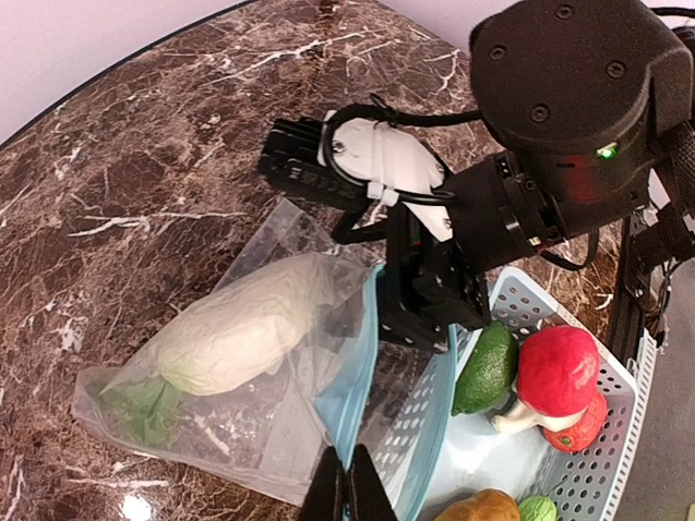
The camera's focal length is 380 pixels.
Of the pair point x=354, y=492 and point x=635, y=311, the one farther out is point x=635, y=311.
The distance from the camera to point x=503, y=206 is 165mm.
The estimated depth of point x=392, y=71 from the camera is 489mm.
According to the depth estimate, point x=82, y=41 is 317mm from the camera.
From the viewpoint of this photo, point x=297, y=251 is 332mm away.
